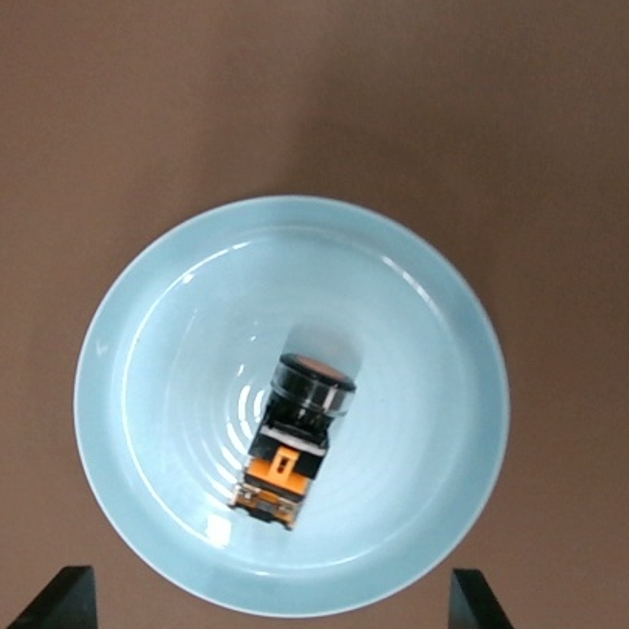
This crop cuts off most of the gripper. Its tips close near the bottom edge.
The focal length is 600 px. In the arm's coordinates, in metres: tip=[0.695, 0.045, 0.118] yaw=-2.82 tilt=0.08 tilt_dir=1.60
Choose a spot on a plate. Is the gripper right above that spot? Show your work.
Plate: pixel (169, 398)
Where the gripper would land: (290, 498)
Offset right in the picture ≈ -0.055 m
Offset up in the picture ≈ 0.035 m
Picture right, in the arm's axes = (cos(yaw), sin(yaw)) = (cos(-2.82), sin(-2.82)) = (-0.949, -0.316)
Picture up, in the arm's axes = (-sin(yaw), cos(yaw)) = (0.316, -0.949)
Move = offset right * picture right + offset up * picture up = -0.055 * (-0.949, -0.316) + 0.035 * (0.316, -0.949) = (0.063, -0.016) m
Target = tip + move = (0.695, 0.045) + (0.063, -0.016) = (0.758, 0.029) m
Length of the move = sqrt(0.063^2 + (-0.016)^2) = 0.065 m
Lined up (within 0.02 m)? 0.065 >= 0.02, so no
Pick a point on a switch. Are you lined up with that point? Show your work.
Switch: pixel (296, 437)
Where the gripper would land: (290, 498)
Offset right in the picture ≈ 0.003 m
Offset up in the picture ≈ 0.025 m
Picture right, in the arm's axes = (cos(yaw), sin(yaw)) = (cos(-2.82), sin(-2.82)) = (-0.949, -0.316)
Picture up, in the arm's axes = (-sin(yaw), cos(yaw)) = (0.316, -0.949)
Move = offset right * picture right + offset up * picture up = 0.003 * (-0.949, -0.316) + 0.025 * (0.316, -0.949) = (0.005, -0.025) m
Target = tip + move = (0.695, 0.045) + (0.005, -0.025) = (0.700, 0.020) m
Length of the move = sqrt(0.005^2 + (-0.025)^2) = 0.025 m
Lined up (within 0.02 m)? 0.025 >= 0.02, so no
